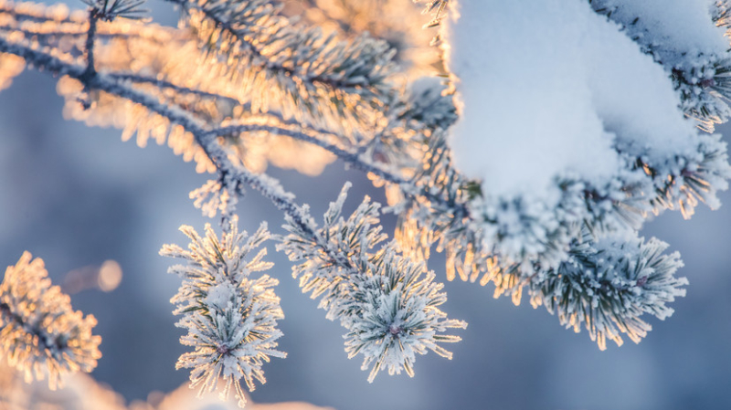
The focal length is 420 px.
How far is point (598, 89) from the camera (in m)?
0.18
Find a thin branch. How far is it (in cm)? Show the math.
Location: (90, 43)
Edges: (89, 76), (92, 7)
Size in the image = √((92 - 89)² + (76 - 7)²) = 69 px
Real size ≈ 4.5 cm
Depth = focal length · real size / size in the image = 420 · 4.5 / 69 = 27.4 cm
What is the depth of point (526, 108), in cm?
17.0
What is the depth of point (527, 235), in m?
0.15
